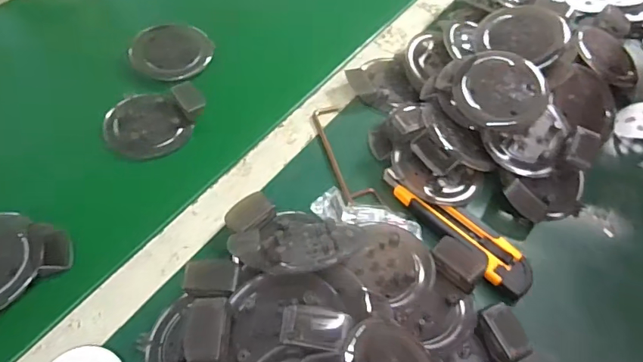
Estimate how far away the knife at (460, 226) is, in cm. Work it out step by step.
Edges: (388, 183), (521, 298)
Real size across the line of sight ≈ 16.0 cm
Apparent size = √((521 − 388)² + (298 − 183)²) = 176 px
Focal length ≈ 440 px
Distance = focal length × real size ÷ apparent size = 440 × 16.0 ÷ 176 = 40.0 cm
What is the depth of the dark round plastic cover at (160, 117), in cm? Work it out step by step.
Edges: (102, 130), (205, 104)
Real size across the line of sight ≈ 11.1 cm
Apparent size = √((205 − 102)² + (130 − 104)²) = 106 px
Distance = focal length × real size ÷ apparent size = 440 × 11.1 ÷ 106 = 46.1 cm
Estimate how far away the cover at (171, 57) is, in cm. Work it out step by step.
Edges: (127, 52), (214, 52)
Real size across the line of sight ≈ 10.1 cm
Apparent size = 214 − 127 = 87 px
Distance = focal length × real size ÷ apparent size = 440 × 10.1 ÷ 87 = 51.1 cm
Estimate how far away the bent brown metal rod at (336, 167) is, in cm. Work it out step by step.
Edges: (330, 106), (378, 203)
Real size across the line of sight ≈ 11.1 cm
Apparent size = √((378 − 330)² + (203 − 106)²) = 108 px
Distance = focal length × real size ÷ apparent size = 440 × 11.1 ÷ 108 = 45.2 cm
